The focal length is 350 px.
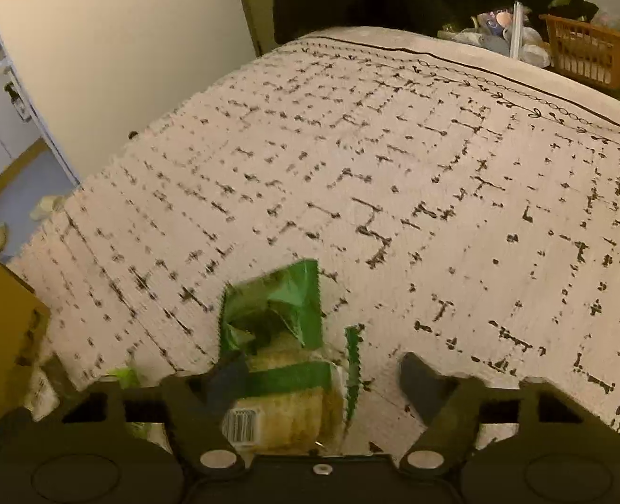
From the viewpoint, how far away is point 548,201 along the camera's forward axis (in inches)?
7.88

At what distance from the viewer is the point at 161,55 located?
3.706 ft

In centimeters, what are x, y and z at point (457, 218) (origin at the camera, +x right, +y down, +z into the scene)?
(9.3, -2.2, 21.0)

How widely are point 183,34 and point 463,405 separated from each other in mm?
1506

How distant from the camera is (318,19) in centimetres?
48.3

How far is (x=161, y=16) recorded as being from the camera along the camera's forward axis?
1035 mm

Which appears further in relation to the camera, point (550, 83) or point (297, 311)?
point (550, 83)

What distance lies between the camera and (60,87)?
901 millimetres

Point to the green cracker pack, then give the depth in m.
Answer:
[284, 368], 0.152 m

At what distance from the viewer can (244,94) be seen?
378 mm

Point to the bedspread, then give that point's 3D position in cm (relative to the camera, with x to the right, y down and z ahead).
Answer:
(407, 160), at (7.3, -6.9, 25.3)

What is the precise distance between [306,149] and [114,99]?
1190 mm

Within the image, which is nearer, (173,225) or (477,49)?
(173,225)

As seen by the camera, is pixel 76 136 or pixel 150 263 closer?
pixel 150 263

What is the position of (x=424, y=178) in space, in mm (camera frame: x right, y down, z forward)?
(81, -53, 238)

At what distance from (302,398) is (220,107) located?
0.345 m

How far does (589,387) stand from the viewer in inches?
4.67

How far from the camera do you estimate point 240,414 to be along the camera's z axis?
0.475 feet

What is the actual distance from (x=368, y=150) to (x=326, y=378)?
0.186 m
